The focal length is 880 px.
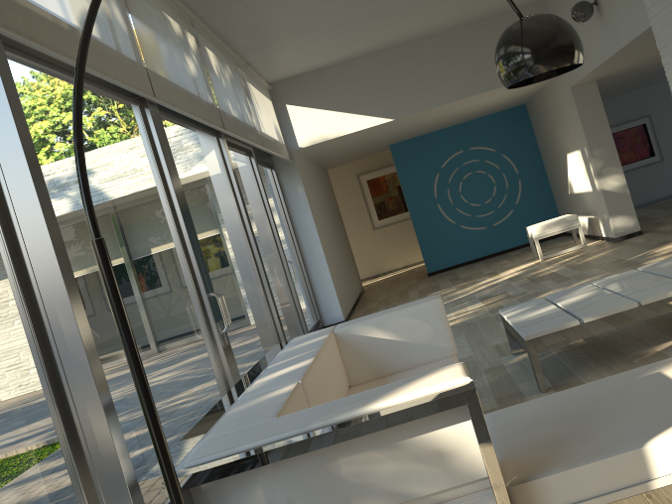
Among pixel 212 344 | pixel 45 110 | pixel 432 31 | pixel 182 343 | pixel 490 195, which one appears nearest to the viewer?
pixel 45 110

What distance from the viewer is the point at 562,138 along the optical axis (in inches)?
463

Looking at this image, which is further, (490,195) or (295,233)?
(490,195)

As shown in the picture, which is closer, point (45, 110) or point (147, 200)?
point (45, 110)

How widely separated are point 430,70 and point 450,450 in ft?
28.8

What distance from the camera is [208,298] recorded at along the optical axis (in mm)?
4906

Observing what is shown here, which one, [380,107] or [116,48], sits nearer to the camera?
[116,48]

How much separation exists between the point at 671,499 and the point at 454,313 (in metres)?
6.53

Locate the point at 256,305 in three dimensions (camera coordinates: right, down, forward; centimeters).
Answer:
(-56, 38, 637)

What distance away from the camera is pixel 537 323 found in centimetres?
467

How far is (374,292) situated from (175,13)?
338 inches

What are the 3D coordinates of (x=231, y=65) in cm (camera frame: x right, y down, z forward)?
(-96, -172, 820)

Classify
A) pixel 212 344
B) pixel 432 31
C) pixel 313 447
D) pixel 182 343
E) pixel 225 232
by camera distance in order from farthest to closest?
pixel 432 31 → pixel 225 232 → pixel 212 344 → pixel 182 343 → pixel 313 447

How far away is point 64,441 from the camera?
3012 millimetres

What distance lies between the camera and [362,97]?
1057 cm

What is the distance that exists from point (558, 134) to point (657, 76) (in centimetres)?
236

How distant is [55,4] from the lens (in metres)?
3.73

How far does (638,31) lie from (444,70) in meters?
3.49

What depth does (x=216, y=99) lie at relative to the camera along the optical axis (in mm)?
6874

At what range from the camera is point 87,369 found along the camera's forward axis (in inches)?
120

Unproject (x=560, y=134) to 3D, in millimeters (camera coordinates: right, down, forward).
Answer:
(3067, -1608, 11808)

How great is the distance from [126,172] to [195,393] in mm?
1101

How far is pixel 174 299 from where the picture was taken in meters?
4.41
